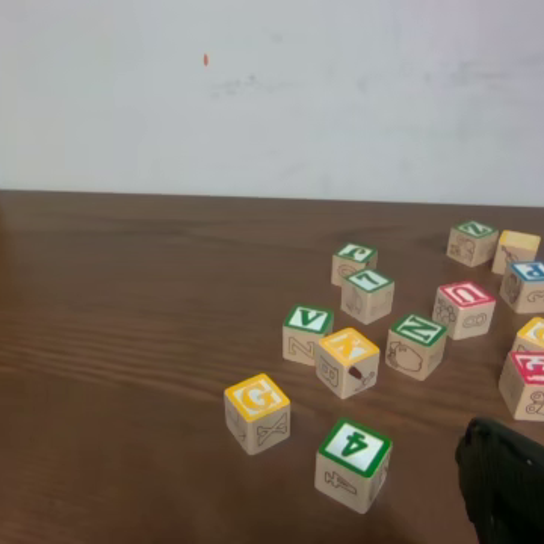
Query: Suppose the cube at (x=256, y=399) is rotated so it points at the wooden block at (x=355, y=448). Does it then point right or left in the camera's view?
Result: right
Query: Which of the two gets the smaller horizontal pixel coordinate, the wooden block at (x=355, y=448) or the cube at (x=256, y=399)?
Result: the cube
